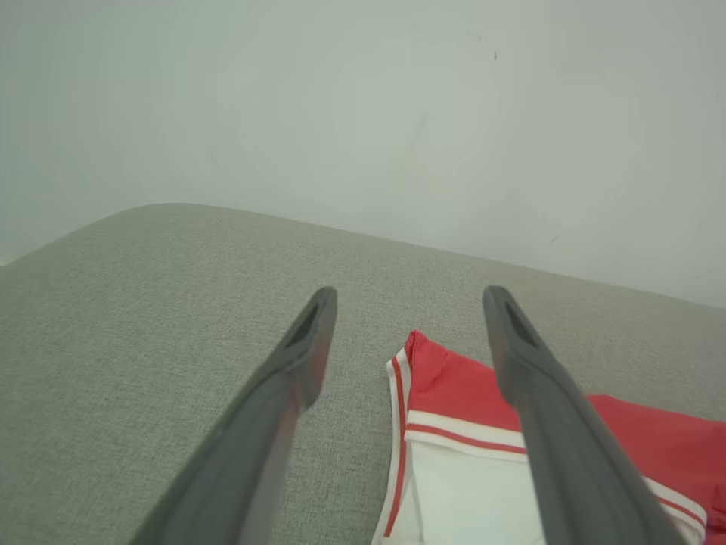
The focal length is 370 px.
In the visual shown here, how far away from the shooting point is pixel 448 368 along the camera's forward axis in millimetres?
220

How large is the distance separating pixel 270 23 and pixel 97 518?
1.905 feet

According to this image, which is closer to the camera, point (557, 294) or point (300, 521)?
point (300, 521)

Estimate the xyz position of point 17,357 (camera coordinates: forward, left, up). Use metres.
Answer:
(0.244, 0.219, -0.054)

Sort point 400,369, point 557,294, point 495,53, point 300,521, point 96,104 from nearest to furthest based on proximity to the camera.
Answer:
point 300,521 < point 400,369 < point 557,294 < point 495,53 < point 96,104

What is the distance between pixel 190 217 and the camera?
455 mm

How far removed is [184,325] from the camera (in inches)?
10.93

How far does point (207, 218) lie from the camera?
18.07 inches

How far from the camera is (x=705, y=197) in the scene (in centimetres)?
53.7

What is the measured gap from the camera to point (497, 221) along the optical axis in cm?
60.4

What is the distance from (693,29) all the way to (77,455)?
78.7 cm

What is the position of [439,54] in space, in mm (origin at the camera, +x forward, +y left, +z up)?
(513, -108, 308)

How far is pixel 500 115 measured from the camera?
0.535 m

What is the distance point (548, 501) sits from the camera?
5.9 cm

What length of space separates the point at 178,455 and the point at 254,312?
11.9cm

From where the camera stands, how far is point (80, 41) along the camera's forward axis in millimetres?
565

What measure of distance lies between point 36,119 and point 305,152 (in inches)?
17.23

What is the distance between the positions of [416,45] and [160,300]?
0.463m

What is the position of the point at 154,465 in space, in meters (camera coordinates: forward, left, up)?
(0.190, 0.106, -0.098)

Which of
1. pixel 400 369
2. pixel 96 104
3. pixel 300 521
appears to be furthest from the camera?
pixel 96 104

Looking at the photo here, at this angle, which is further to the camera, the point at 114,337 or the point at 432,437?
the point at 114,337

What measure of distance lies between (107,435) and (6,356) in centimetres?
10.6

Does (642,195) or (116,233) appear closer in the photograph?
(116,233)
